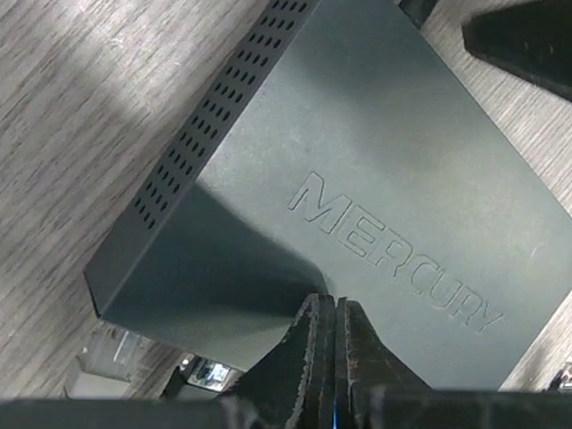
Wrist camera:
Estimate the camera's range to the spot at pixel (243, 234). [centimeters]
Depth: 13.3 cm.

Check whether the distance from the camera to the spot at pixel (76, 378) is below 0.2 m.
Yes

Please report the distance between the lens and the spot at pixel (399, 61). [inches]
I'd say 5.3 in.

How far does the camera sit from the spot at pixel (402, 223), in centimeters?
It's about 15.4 cm away.

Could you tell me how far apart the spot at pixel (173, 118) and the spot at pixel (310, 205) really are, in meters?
Best guess: 0.041 m.

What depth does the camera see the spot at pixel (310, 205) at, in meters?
Close to 0.138 m.

